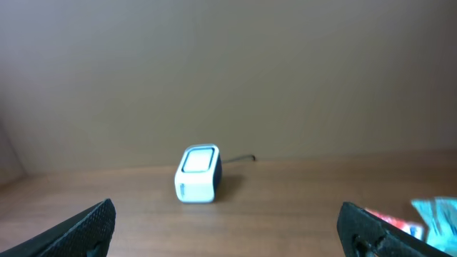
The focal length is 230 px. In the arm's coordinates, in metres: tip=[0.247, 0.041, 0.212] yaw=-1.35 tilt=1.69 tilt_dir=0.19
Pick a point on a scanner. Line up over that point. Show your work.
Scanner: pixel (198, 173)
Spot straight below the gripper: below the picture
Error right in the picture ≈ -0.094 m
Error up in the picture ≈ 0.376 m
Picture right, in the arm's axes = (cos(yaw), sin(yaw)) = (cos(-1.35), sin(-1.35)) = (0.219, -0.976)
Picture up, in the arm's axes = (-sin(yaw), cos(yaw)) = (0.976, 0.219)
Move = error right × picture right + error up × picture up = -0.094 × (0.219, -0.976) + 0.376 × (0.976, 0.219) = (0.346, 0.174) m
Target = tip + move = (0.247, 0.041) + (0.346, 0.174) = (0.593, 0.215) m
Length of the move = √(0.346² + 0.174²) = 0.387 m
Lined up before moving (within 0.02 m)? 0.387 ≥ 0.02, so no
